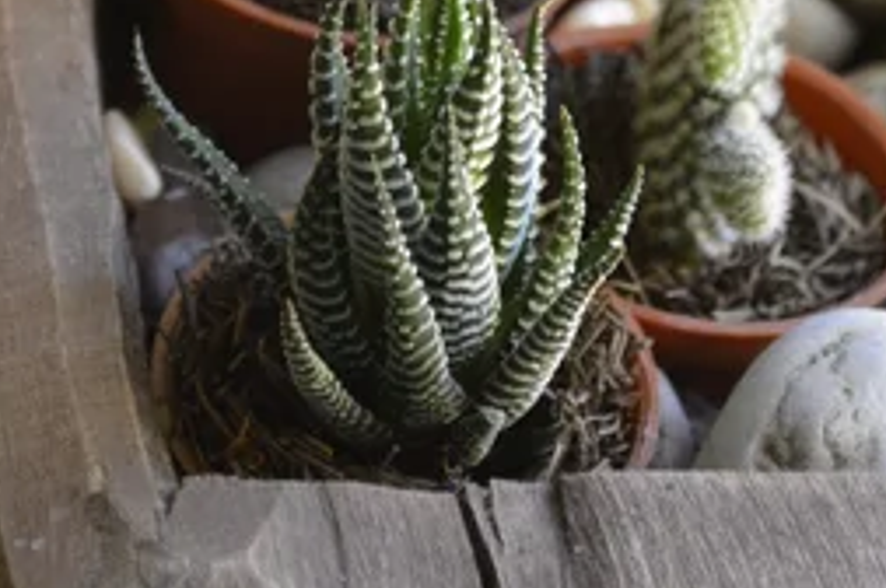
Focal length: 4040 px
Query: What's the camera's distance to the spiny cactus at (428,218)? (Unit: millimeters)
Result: 480 millimeters
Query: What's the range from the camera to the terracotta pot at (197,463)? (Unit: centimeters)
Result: 49.7 centimeters
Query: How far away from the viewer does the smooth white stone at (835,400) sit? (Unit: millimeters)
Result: 509 millimeters
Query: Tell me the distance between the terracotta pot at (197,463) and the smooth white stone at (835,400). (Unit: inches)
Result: 3.2 inches
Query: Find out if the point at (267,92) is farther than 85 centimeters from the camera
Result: no
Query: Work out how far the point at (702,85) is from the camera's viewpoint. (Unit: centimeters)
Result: 54.6 centimeters
